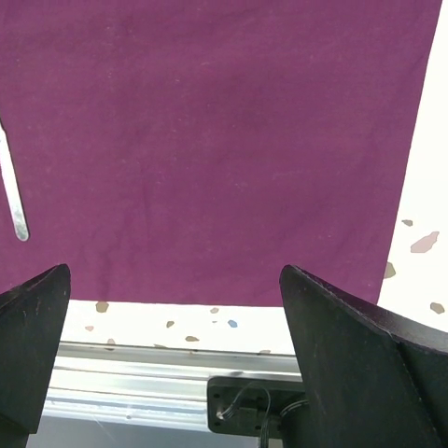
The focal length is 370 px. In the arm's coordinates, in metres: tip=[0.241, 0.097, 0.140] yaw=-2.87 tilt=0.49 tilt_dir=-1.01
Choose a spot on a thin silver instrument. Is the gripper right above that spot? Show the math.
Thin silver instrument: pixel (7, 173)
Spot straight below the gripper: (203, 184)
Offset right in the picture ≈ -0.153 m
Offset up in the picture ≈ 0.003 m
Picture right, in the arm's axes = (cos(yaw), sin(yaw)) = (cos(-2.87), sin(-2.87)) = (-0.963, -0.268)
Picture up, in the arm's axes = (-sin(yaw), cos(yaw)) = (0.268, -0.963)
Move = offset right × picture right + offset up × picture up = -0.153 × (-0.963, -0.268) + 0.003 × (0.268, -0.963) = (0.148, 0.038) m
New position = tip + move = (0.241, 0.097) + (0.148, 0.038) = (0.389, 0.135) m
Distance to move = √(0.148² + 0.038²) = 0.153 m
Lined up (within 0.02 m)? 0.153 ≥ 0.02, so no
